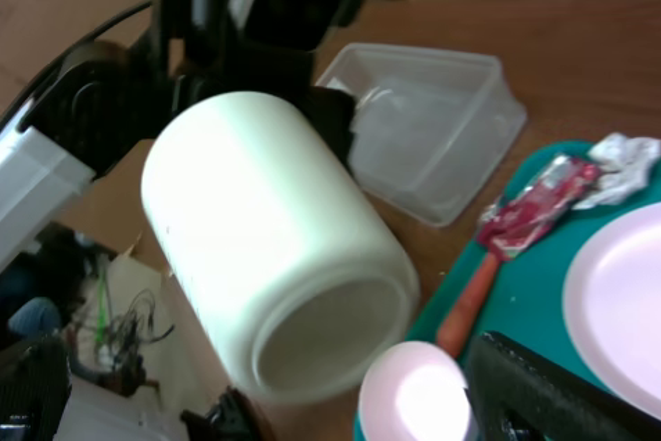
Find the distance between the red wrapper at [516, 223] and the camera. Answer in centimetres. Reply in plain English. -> From the viewpoint of this photo, the red wrapper at [516, 223] is 47.8 centimetres away.
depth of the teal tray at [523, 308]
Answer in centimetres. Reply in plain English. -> Seen from the camera, the teal tray at [523, 308] lies at a depth of 45.2 centimetres.
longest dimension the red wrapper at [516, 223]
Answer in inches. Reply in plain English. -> Lengthwise, the red wrapper at [516, 223] comes in at around 5.1 inches.
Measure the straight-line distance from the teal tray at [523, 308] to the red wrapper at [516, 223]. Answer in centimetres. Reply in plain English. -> In the real scene, the teal tray at [523, 308] and the red wrapper at [516, 223] are separated by 8.8 centimetres, point to point.
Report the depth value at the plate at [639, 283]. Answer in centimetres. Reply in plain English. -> The plate at [639, 283] appears at a camera distance of 38.8 centimetres.
